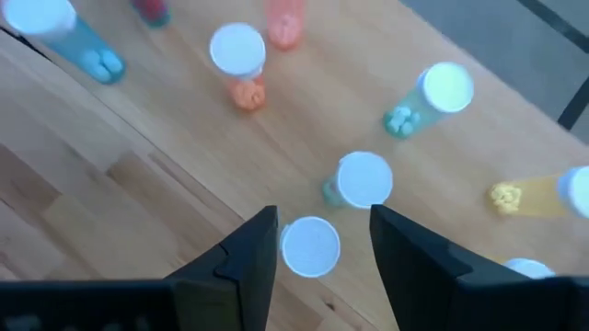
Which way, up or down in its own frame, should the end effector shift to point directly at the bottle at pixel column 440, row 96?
up
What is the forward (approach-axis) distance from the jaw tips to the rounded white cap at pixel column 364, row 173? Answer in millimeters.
34
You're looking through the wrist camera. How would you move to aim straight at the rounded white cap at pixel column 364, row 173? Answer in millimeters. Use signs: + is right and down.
(19, -3)
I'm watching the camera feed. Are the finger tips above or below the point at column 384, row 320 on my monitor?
above
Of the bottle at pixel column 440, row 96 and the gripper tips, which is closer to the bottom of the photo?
the gripper tips
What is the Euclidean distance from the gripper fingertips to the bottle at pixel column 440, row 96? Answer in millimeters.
88
